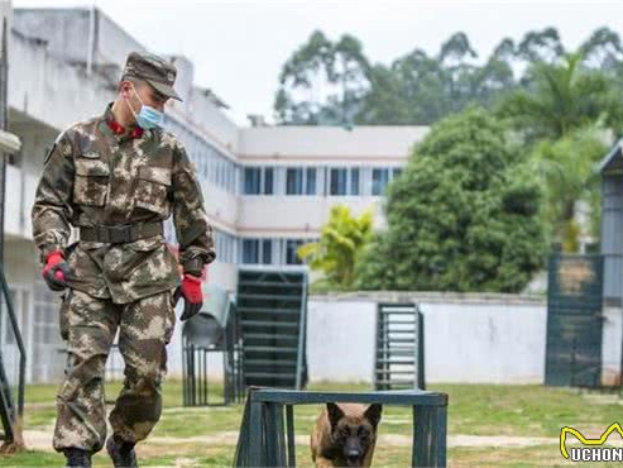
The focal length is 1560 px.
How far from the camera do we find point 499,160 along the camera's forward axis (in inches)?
1884

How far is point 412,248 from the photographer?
47170mm

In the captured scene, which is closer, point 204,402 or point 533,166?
point 204,402

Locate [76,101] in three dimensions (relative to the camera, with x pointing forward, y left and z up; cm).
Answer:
(3468, 524, 294)

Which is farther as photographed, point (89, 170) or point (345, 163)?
point (345, 163)

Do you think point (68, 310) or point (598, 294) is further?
point (598, 294)

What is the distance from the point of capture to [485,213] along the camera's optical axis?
1852 inches

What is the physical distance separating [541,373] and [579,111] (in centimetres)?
2236

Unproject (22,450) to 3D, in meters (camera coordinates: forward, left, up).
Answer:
(11.96, 2.22, -1.67)

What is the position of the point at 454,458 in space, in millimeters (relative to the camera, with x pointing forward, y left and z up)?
(11797, -1079, -1695)

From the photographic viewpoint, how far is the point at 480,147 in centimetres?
4795

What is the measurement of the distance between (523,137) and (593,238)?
508cm

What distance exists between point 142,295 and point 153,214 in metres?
0.46

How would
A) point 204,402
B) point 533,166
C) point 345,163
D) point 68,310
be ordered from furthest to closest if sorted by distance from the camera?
1. point 345,163
2. point 533,166
3. point 204,402
4. point 68,310

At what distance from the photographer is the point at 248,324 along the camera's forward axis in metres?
25.1

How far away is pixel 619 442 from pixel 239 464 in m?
7.00

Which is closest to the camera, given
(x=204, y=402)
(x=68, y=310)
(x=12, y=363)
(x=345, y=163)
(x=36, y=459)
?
(x=68, y=310)

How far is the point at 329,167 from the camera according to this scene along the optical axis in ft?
198

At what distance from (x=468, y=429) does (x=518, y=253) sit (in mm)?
30984

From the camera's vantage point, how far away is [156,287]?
26.8 ft

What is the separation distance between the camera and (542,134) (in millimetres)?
56836

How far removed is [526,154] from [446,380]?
17980mm

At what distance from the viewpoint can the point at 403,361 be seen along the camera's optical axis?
2627cm
